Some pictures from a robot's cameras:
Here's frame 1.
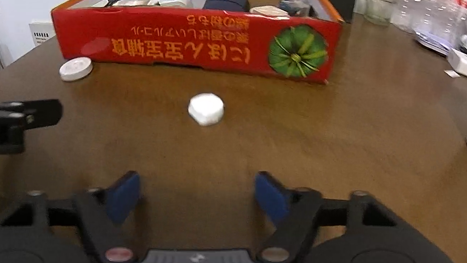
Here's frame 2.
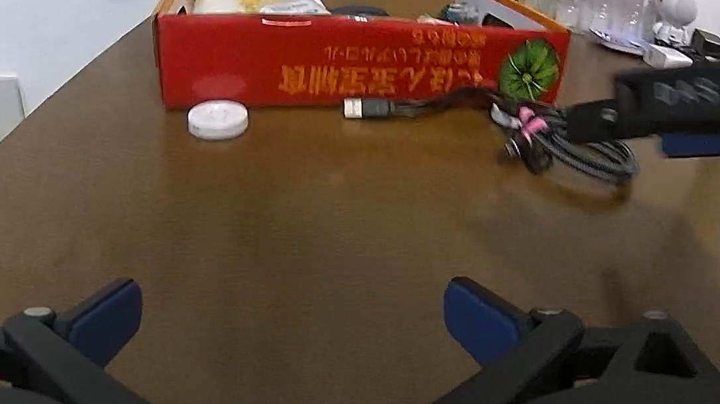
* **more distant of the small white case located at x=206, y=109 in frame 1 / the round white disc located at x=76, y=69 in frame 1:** the round white disc
